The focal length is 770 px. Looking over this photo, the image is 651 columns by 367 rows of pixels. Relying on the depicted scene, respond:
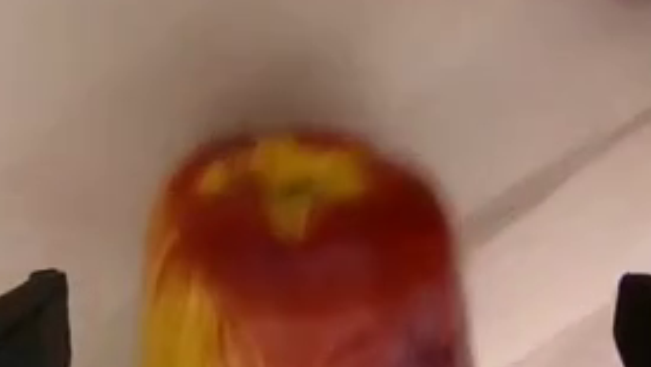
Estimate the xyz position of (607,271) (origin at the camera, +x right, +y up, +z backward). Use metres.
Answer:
(0.077, -0.024, -0.216)

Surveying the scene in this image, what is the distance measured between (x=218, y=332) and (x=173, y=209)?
26 mm

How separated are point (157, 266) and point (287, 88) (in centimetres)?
5.3

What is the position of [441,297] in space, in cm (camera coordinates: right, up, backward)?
(2.1, -2.1, -14.1)

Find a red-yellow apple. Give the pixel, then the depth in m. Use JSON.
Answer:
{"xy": [304, 351], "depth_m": 0.128}

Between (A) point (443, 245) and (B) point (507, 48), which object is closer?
(A) point (443, 245)

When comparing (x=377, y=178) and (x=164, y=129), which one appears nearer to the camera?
(x=377, y=178)

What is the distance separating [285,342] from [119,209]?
6.9cm

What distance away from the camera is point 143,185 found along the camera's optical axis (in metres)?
0.18

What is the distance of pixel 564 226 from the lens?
0.674 feet

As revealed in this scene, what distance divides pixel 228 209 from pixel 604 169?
108 millimetres

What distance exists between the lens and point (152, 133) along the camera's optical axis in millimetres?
171

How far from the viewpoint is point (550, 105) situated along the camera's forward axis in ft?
0.61

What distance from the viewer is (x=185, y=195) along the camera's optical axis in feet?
0.47

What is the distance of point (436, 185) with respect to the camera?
0.19m

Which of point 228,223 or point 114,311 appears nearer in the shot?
point 228,223

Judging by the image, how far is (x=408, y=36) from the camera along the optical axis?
0.17 meters

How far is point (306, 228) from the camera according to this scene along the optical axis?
0.438ft
